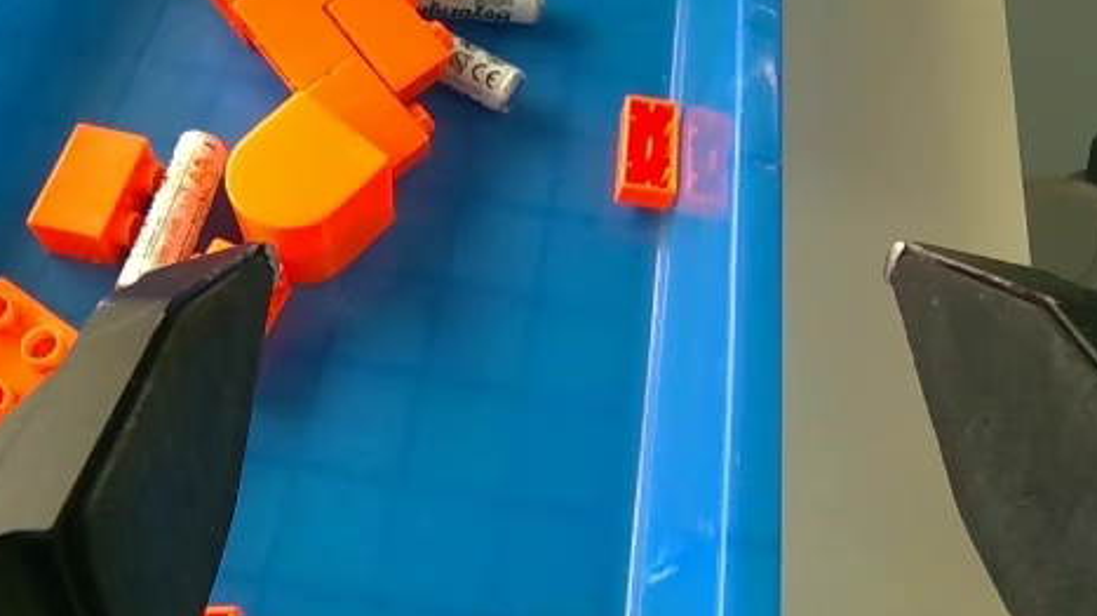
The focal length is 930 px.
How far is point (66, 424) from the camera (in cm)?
6.6
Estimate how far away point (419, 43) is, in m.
0.228
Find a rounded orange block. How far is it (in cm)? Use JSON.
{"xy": [308, 184], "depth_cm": 20.2}
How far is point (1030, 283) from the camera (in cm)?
8.1
